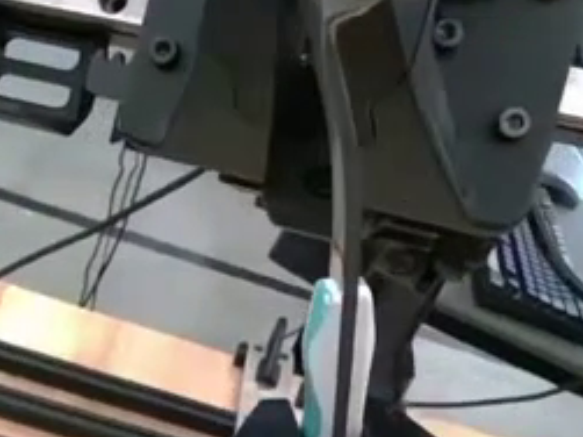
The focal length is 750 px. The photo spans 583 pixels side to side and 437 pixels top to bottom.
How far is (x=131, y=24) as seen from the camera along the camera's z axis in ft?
0.512

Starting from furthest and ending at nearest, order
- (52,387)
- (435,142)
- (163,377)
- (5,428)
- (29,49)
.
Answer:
(163,377)
(52,387)
(5,428)
(29,49)
(435,142)

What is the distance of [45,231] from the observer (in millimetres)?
2419

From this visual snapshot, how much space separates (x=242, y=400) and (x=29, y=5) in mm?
602

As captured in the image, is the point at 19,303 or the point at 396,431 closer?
the point at 396,431

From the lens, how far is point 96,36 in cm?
16.3

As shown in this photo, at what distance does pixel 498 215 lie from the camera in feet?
0.418

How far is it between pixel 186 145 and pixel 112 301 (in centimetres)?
212.9

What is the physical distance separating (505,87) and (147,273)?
2.294 metres

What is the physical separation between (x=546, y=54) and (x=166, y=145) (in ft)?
0.215

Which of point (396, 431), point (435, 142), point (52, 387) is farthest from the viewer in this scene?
point (52, 387)

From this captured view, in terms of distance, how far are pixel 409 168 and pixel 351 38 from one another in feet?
0.087

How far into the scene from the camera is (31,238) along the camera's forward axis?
2.357 m

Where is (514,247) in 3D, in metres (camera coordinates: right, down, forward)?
(0.301, 0.041, 1.043)

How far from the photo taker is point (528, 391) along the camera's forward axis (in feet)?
3.318

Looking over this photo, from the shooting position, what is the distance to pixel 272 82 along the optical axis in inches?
4.74

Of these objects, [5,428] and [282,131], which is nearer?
[282,131]

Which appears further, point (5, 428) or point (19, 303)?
point (19, 303)

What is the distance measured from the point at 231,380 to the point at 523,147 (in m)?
0.669

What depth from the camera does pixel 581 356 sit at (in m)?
0.922

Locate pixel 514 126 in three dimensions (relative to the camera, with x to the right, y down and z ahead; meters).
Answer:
(0.037, -0.015, 0.129)

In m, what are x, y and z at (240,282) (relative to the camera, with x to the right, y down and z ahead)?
(-0.174, 0.215, 2.499)

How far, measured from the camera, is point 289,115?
129 mm
